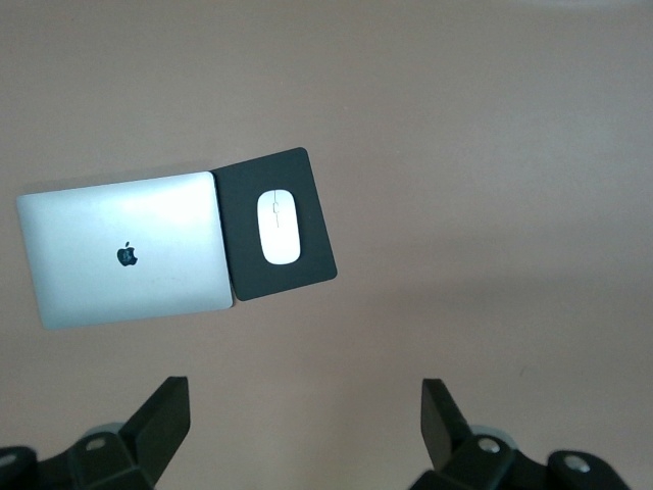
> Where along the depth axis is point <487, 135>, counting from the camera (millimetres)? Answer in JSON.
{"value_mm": 605}
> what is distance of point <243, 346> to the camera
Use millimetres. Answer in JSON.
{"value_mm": 632}
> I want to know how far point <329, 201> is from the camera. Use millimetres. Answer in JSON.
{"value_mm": 611}
